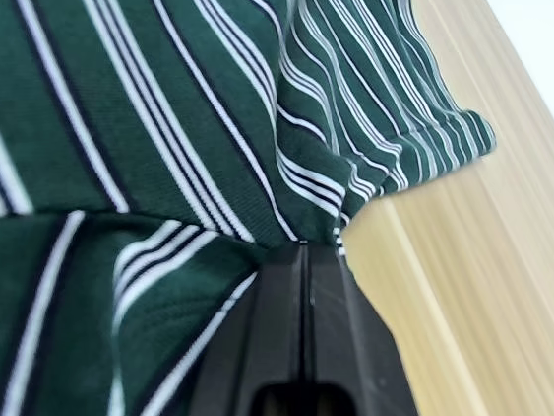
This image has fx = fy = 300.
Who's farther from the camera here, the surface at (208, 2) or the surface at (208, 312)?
the surface at (208, 2)

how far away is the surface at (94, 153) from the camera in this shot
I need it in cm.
8.3cm

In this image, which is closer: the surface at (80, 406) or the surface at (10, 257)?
the surface at (80, 406)

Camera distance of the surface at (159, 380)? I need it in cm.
7.2cm

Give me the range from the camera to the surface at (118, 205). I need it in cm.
9.4cm

